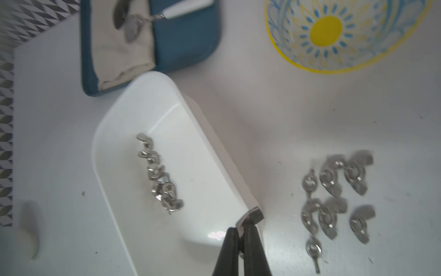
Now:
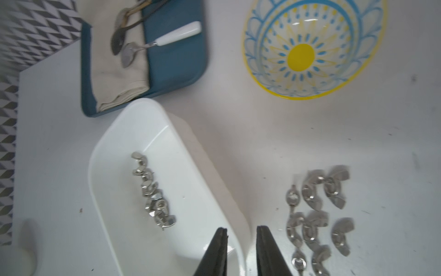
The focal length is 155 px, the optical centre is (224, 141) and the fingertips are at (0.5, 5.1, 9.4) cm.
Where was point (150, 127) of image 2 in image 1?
[157, 105]
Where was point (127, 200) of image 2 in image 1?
[133, 183]
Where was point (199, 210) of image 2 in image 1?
[209, 195]
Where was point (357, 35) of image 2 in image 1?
[397, 1]
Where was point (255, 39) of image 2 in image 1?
[278, 7]
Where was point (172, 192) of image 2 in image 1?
[179, 176]
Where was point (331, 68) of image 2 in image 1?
[361, 43]
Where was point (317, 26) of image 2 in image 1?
out of view
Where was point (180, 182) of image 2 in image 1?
[189, 165]
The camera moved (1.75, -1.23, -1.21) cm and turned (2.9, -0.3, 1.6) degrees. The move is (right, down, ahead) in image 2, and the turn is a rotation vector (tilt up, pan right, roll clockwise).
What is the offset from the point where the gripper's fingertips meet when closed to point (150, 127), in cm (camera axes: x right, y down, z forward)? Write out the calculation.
In image 1: (157, 105)
Lens distortion: small, but non-square pixels can throw off triangulation
Depth by eye ≈ 24.7 cm
Right of the camera ≈ -12.0 cm
Down from the camera ≈ -2.1 cm
From the fingertips = (right, down, depth) - fingertips = (-12.0, -2.1, 24.7) - (0.5, 5.1, 9.4) = (-12.5, -7.2, 15.3) cm
Would closing now pinch that exact spot? no
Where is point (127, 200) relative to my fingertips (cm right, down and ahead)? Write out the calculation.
In image 1: (133, 183)
Lens distortion: small
Without the rotation = (133, 183) rotated by (-2.9, 0.3, -1.6) degrees = (134, 194)
Parallax in x = 134 - 127 = 7 px, too small to triangulate
Depth by eye ≈ 25.2 cm
Right of the camera ≈ -16.0 cm
Down from the camera ≈ 8.9 cm
From the fingertips = (right, down, depth) - fingertips = (-16.0, 8.9, 25.2) - (0.5, 5.1, 9.4) = (-16.5, 3.8, 15.8) cm
Would closing now pinch that exact spot? no
